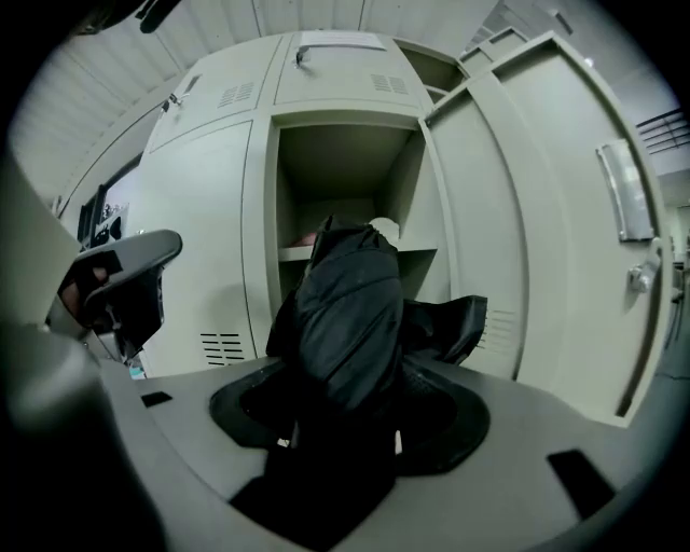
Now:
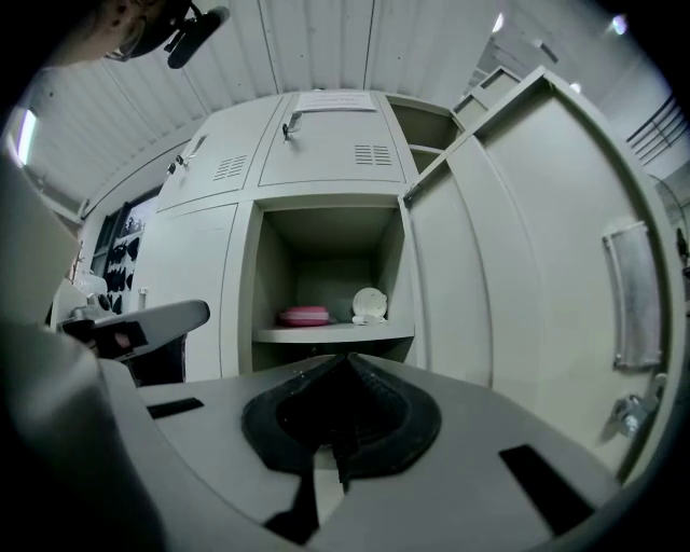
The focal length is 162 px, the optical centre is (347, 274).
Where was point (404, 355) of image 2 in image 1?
[423, 275]
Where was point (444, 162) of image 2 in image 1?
[465, 90]
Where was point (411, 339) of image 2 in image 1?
[434, 252]
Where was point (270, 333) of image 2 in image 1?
[297, 251]
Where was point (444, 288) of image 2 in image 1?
[470, 195]
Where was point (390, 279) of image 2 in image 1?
[404, 206]
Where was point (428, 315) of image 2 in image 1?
[454, 222]
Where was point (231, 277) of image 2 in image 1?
[252, 189]
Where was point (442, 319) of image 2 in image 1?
[469, 223]
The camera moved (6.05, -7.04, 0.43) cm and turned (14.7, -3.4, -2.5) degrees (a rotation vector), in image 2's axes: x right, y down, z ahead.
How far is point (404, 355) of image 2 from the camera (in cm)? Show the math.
Match in image 1: (423, 275)
Lens distortion: too large to triangulate
Depth by eye ≈ 28.8 cm
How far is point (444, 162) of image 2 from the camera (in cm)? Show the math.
Match in image 1: (465, 90)
Lens distortion: too large to triangulate
Depth by eye ≈ 16.0 cm
